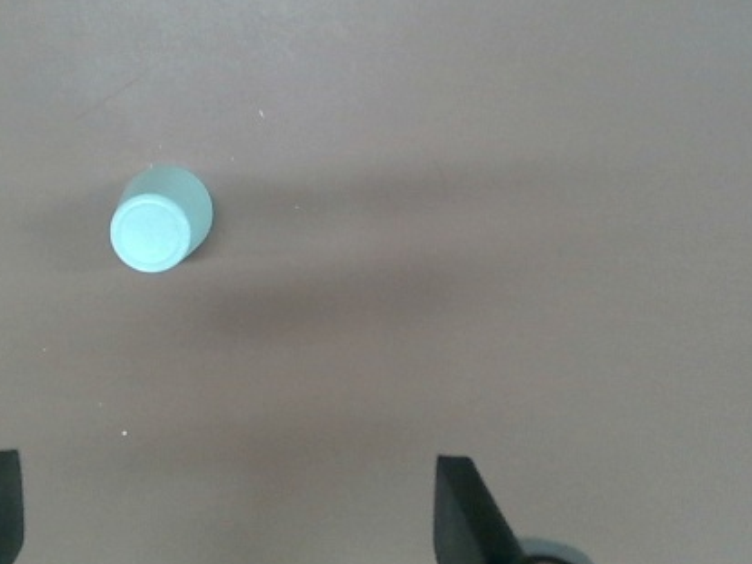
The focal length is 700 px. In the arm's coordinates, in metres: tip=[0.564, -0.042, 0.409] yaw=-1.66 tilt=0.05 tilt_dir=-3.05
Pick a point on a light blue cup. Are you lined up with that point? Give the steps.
Light blue cup: pixel (162, 222)
Going straight down, the gripper lands at: (258, 206)
Offset right in the image ≈ -0.066 m
Offset up in the image ≈ 0.002 m
Image right, in the arm's axes = (cos(yaw), sin(yaw)) = (cos(-1.66), sin(-1.66)) = (-0.089, -0.996)
Image up, in the arm's axes = (-sin(yaw), cos(yaw)) = (0.996, -0.089)
Move = offset right * image right + offset up * image up = -0.066 * (-0.089, -0.996) + 0.002 * (0.996, -0.089) = (0.008, 0.066) m
Target = tip + move = (0.564, -0.042) + (0.008, 0.066) = (0.572, 0.024) m
Length of the move = sqrt(0.008^2 + 0.066^2) = 0.066 m
Lined up (within 0.02 m)? 0.066 >= 0.02, so no
